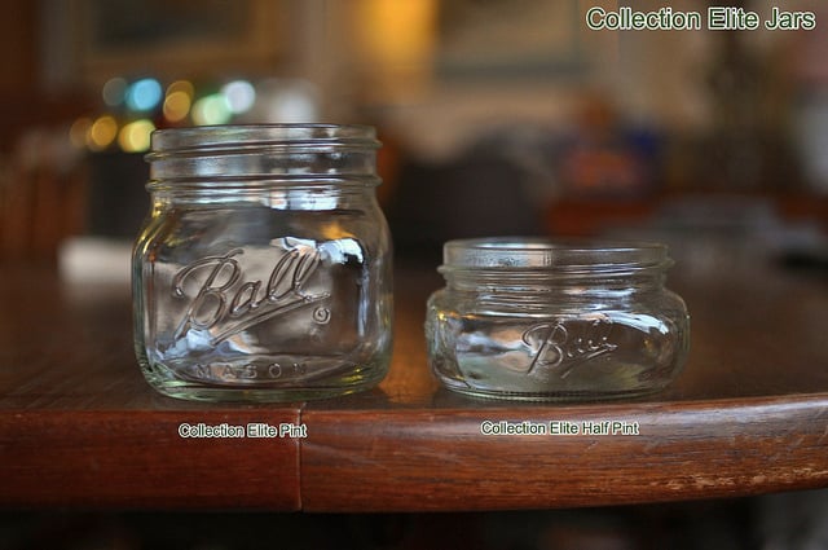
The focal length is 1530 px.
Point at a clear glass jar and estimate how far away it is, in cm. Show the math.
Position in the image: (263, 264)
Edges: (252, 399), (273, 127)
Apparent span = sqrt((273 - 252)^2 + (399 - 127)^2) = 273 px
Physical span ≈ 10.2 cm
Distance = focal length * physical span / apparent span = 1530 * 10.2 / 273 = 57.2 cm
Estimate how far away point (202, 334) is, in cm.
57.2
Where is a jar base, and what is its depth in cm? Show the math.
Position in the image: (260, 392)
Edges: (152, 385), (379, 382)
Apparent span = sqrt((379 - 152)^2 + (385 - 382)^2) = 227 px
Physical span ≈ 8.4 cm
Distance = focal length * physical span / apparent span = 1530 * 8.4 / 227 = 56.6 cm
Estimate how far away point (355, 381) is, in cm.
57.0
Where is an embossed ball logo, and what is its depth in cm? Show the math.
Position in the image: (246, 297)
Edges: (174, 295), (329, 293)
Apparent span = sqrt((329 - 174)^2 + (295 - 293)^2) = 155 px
Physical span ≈ 5.8 cm
Distance = focal length * physical span / apparent span = 1530 * 5.8 / 155 = 57.3 cm
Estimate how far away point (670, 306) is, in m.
0.57
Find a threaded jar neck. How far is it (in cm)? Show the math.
Position in the image: (263, 155)
Edges: (146, 158), (374, 153)
Apparent span = sqrt((374 - 146)^2 + (158 - 153)^2) = 228 px
Physical span ≈ 8.6 cm
Distance = focal length * physical span / apparent span = 1530 * 8.6 / 228 = 57.7 cm
